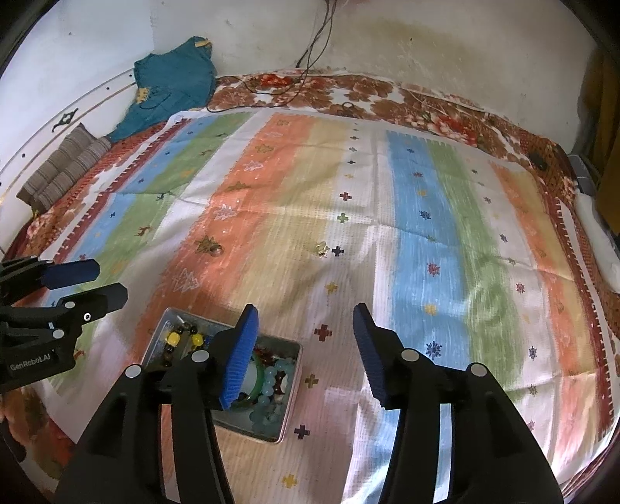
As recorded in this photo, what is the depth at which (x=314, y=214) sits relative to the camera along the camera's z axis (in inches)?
14.19

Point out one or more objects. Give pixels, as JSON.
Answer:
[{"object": "small ring", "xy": [216, 249]}, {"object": "small metal tin", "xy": [288, 408]}]

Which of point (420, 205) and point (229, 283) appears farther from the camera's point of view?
point (420, 205)

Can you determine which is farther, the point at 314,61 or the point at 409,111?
the point at 314,61

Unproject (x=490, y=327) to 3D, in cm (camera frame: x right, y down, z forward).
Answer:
(25.3, 10.3, 25.1)

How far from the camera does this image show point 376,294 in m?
0.282

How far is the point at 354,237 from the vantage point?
333 millimetres

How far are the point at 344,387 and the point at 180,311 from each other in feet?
0.577

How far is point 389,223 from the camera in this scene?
0.353 m

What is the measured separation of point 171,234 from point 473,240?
50.4cm

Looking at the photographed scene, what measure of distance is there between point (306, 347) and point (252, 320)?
160 millimetres

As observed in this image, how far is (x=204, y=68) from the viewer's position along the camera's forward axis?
2.379 ft

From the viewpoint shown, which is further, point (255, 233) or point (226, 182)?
point (226, 182)

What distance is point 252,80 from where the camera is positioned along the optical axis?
2.490ft

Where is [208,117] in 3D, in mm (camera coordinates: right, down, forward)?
(-324, -438, 626)

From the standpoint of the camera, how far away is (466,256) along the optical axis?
0.319 metres

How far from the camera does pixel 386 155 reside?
18.93 inches

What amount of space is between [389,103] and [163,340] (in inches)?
33.62
